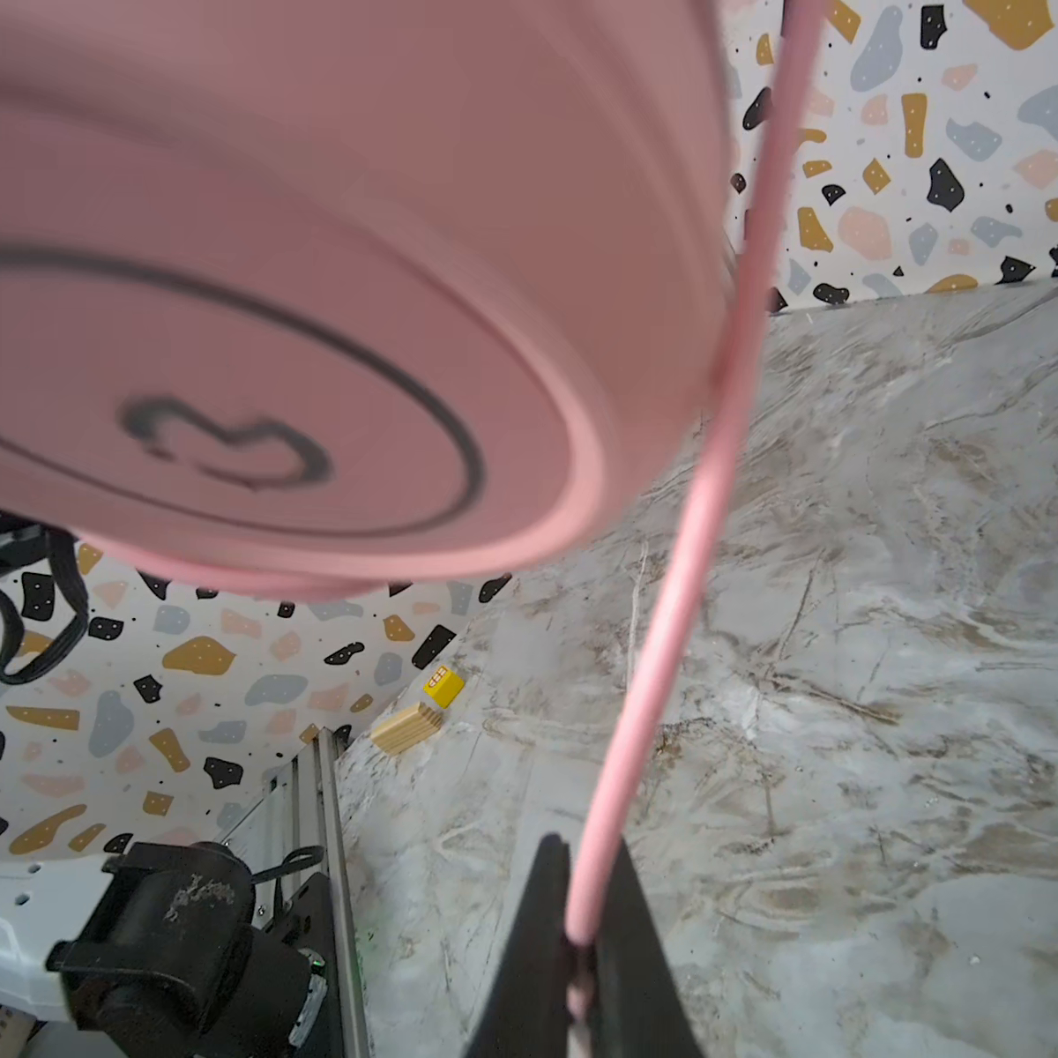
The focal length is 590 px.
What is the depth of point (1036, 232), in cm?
49.4
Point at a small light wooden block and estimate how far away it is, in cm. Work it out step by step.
Position in the image: (397, 733)
Edge pixels: (377, 744), (439, 709)
Size in the image = √((439 − 377)² + (744 − 709)²) = 71 px
Real size ≈ 6.7 cm
Distance from the camera = focal length × real size / size in the image = 590 × 6.7 / 71 = 55.7 cm
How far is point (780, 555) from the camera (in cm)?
44.0
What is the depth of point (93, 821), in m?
0.609
